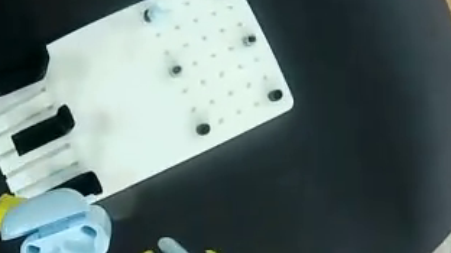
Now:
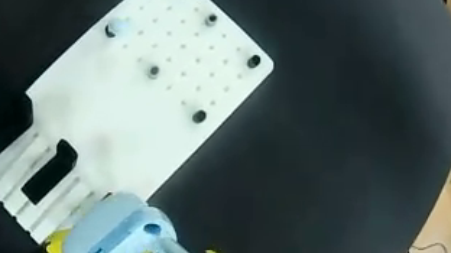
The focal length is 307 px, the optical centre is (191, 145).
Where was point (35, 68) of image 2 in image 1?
[64, 25]
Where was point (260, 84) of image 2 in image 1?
[273, 119]
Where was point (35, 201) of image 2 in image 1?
[20, 152]
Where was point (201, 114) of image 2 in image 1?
[206, 128]
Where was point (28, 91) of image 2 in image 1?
[49, 45]
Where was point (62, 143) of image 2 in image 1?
[64, 108]
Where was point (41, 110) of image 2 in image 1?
[55, 68]
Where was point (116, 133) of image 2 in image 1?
[118, 116]
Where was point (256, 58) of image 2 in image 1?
[279, 93]
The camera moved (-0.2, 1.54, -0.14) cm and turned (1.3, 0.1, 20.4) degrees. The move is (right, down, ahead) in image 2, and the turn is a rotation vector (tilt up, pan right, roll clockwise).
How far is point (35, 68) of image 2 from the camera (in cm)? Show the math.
Match in image 1: (64, 25)
Lens distortion: too large to triangulate
Estimated depth ≈ 27.5 cm
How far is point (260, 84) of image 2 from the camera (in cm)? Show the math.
Match in image 1: (273, 119)
Lens distortion: small
Corrected for the turn = (273, 119) rotated by (-1.3, -0.1, -20.4) degrees = (259, 99)
Shift in y = 99 - 84 = 15 px
Pixels from centre = 99 - 145 = -46 px
Depth = (focal length · move down - pixels from centre · move ahead) / shift = (307 · 1.54 - (-46) · (-0.14)) / 15 = (472.78 - 6.44) / 15 = 466.34 / 15 = 31.1 cm
